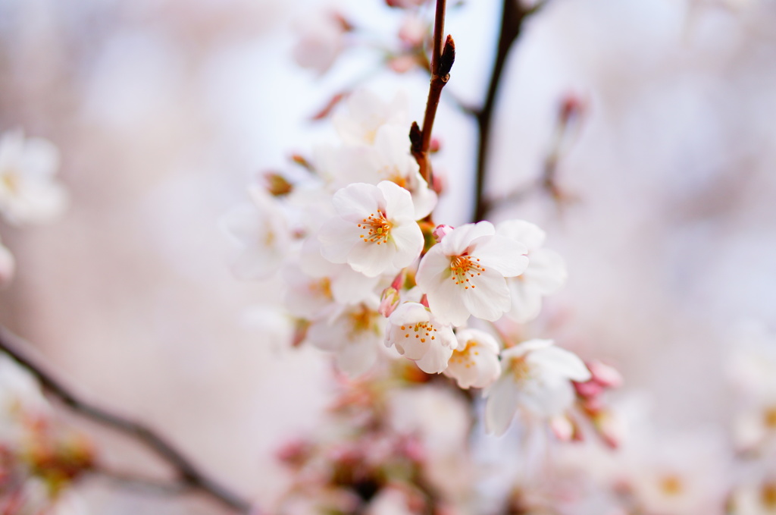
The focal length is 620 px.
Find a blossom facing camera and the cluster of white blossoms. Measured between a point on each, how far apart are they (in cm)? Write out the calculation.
Blossom facing camera: at (471, 272), depth: about 18.2 cm
Cluster of white blossoms: at (405, 267), depth: about 18.4 cm
Offset across the image: about 1.9 cm
Depth offset = 18.4 - 18.2 = 0.2 cm
Distance = sqrt(offset across the image^2 + depth offset^2) = sqrt(1.9^2 + 0.2^2) = 1.9 cm
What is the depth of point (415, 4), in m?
0.245
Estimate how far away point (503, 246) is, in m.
0.181
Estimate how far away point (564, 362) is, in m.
0.215
